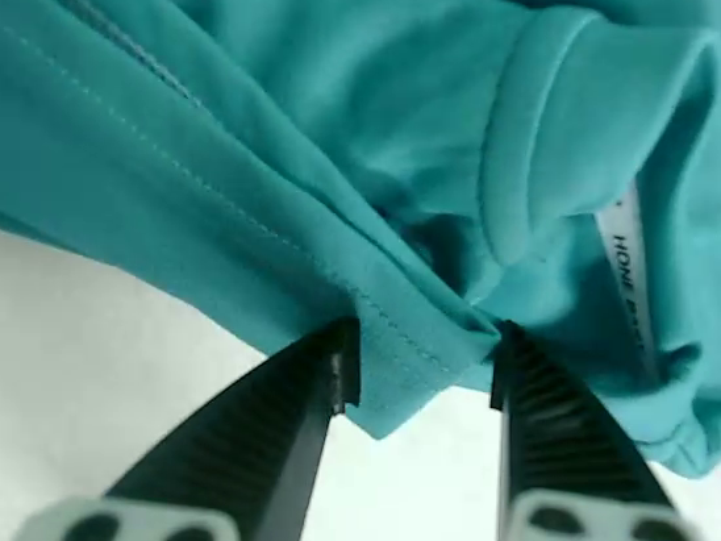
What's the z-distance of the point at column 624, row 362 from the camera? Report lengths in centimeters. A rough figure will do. Approximately 14cm.
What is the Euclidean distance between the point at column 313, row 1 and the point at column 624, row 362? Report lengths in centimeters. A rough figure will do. 11cm or so.
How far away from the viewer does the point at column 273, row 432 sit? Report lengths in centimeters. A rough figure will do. Its depth is about 10cm.
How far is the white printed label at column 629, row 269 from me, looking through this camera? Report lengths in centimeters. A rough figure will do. I'd estimate 13cm.
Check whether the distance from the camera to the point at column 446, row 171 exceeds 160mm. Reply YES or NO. NO.
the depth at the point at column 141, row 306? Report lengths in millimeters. Roughly 164mm from the viewpoint.
